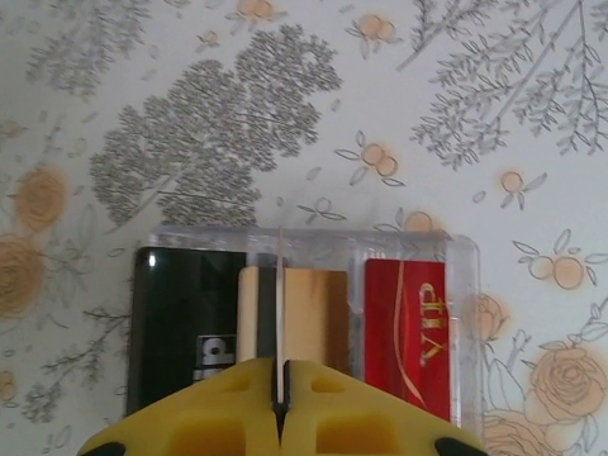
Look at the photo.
Which of the spot at [397, 269] and the tray at pixel [466, 281] is the camera farther from?
the tray at pixel [466, 281]
What's the distance between the spot at [166, 71] and the tray at pixel [466, 281] (cm)?
about 17.0 cm
What's the camera depth reading for the spot at [407, 6] (cm)?
about 22.6 cm
Taking the spot at [119, 441] as the closer one, how much farther is the spot at [84, 407] (cm)?
about 16.1 cm
The spot at [488, 262] is how far from the camera (cm)?
about 21.0 cm
Guess how far the spot at [343, 119] is from the lens. I need it in cm.
about 22.4 cm
What is the direct line distance between the spot at [397, 269] and the spot at [119, 441] (cm)?
about 12.7 cm
